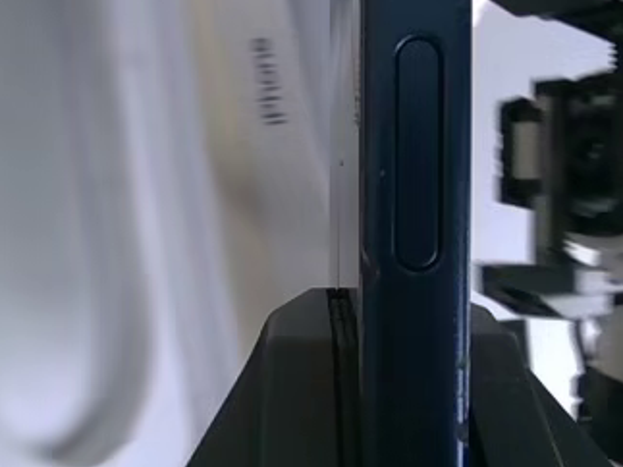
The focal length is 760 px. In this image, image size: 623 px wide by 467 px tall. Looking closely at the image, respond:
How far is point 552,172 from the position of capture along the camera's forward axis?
0.784 ft

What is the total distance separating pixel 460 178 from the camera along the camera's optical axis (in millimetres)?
62

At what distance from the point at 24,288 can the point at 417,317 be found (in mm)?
96

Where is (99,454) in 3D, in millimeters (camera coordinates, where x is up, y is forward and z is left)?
(-45, 152, 43)

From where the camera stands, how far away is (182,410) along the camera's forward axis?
189 mm

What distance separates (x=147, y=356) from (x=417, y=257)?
12.7cm

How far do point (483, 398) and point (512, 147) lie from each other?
0.624 ft

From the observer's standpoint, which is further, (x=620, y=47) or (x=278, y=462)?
(x=620, y=47)

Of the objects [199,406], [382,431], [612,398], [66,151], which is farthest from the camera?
[612,398]

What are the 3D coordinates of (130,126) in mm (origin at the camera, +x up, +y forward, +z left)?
(25, 179, 43)

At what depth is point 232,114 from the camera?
24.3cm

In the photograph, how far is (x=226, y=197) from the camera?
0.232 metres

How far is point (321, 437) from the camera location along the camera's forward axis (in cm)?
6.8

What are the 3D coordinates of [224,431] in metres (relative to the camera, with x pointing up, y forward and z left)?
(-0.018, 0.070, 0.008)

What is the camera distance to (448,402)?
0.061 m

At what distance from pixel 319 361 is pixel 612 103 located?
0.192 m

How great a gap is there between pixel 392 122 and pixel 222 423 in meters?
0.032

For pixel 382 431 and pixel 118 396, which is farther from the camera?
pixel 118 396

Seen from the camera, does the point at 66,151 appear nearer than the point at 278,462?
No

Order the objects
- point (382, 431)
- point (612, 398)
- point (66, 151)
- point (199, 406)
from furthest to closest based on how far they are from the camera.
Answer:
1. point (612, 398)
2. point (199, 406)
3. point (66, 151)
4. point (382, 431)

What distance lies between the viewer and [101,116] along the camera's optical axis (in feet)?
0.553

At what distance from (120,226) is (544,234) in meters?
0.139

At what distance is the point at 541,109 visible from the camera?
0.244 m
